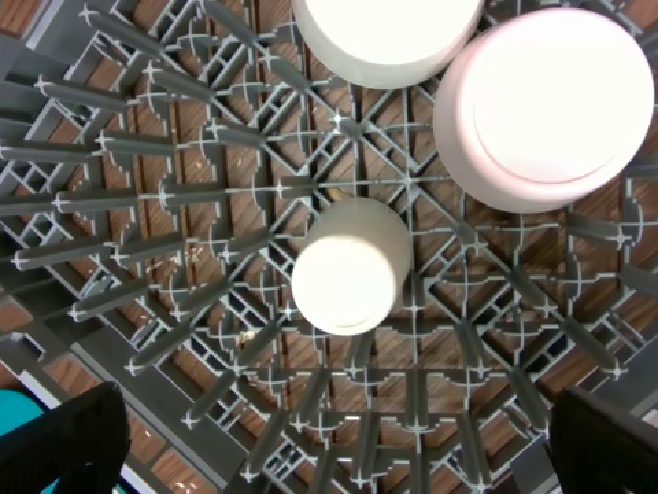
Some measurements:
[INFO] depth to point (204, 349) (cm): 37
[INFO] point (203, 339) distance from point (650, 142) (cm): 37
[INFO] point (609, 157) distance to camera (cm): 22
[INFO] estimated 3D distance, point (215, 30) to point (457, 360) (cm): 31
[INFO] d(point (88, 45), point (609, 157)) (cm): 37
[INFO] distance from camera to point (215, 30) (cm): 33
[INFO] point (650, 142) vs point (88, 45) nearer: point (650, 142)
